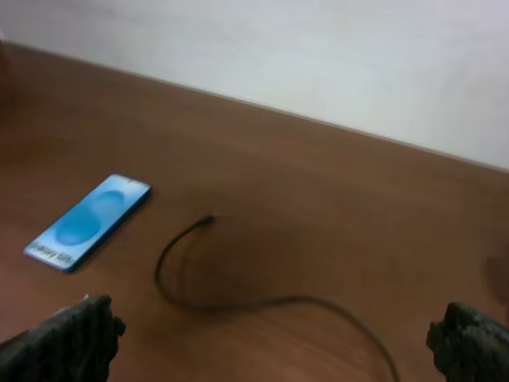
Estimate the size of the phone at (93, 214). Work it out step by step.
Real size ≈ 15.6 cm
Edges: (46, 262), (130, 178)
Size in the image = √((130 − 46)² + (262 − 178)²) = 119 px
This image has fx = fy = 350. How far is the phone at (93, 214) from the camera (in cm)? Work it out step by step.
Depth = focal length × real size ÷ size in the image = 350 × 15.6 ÷ 119 = 45.9 cm
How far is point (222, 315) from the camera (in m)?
0.369
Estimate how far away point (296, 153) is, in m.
0.589
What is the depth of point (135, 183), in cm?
50.7
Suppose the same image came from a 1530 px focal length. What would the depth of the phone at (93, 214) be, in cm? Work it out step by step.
Depth = focal length × real size ÷ size in the image = 1530 × 15.6 ÷ 119 = 200.6 cm
